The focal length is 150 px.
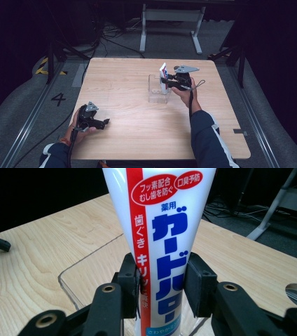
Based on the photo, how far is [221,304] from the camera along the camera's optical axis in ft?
0.209

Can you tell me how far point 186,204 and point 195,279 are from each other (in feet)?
0.120

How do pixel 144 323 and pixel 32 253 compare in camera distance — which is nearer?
pixel 144 323

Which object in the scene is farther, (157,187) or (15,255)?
(15,255)

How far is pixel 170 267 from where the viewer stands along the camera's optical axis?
8.2 centimetres

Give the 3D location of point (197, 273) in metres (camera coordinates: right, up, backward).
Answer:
(0.024, -0.011, -0.075)

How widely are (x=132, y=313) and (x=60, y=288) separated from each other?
8.56 inches

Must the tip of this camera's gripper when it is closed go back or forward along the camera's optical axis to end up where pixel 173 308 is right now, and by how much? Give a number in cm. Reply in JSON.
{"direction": "back", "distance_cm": 1.9}

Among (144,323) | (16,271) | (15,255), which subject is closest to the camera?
(144,323)

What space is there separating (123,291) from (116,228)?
0.305 m

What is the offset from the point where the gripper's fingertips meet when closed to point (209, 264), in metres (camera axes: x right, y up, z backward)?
(0.101, -0.016, -0.162)

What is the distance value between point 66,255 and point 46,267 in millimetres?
40

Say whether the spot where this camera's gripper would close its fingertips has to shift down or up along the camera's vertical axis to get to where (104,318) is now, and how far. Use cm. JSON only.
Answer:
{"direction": "down", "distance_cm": 1.7}

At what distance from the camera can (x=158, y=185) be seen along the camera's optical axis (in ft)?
0.209

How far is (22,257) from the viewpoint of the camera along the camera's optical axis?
30.0 cm

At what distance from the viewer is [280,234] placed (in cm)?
135.7

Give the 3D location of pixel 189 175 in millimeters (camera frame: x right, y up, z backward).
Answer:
(18, 33, -65)

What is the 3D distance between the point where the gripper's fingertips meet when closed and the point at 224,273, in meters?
0.193

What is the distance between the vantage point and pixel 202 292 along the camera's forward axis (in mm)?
74

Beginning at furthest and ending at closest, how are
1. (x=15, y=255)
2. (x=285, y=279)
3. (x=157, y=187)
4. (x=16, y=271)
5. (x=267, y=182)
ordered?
1. (x=267, y=182)
2. (x=15, y=255)
3. (x=16, y=271)
4. (x=285, y=279)
5. (x=157, y=187)

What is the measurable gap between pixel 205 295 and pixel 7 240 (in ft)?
1.438

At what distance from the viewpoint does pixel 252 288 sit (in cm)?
23.7

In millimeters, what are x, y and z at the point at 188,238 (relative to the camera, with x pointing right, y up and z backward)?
(20, 7, -78)

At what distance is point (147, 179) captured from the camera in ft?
0.202

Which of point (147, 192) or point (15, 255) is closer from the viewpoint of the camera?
point (147, 192)

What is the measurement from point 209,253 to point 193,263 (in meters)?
0.230

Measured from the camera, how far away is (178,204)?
7.0 centimetres
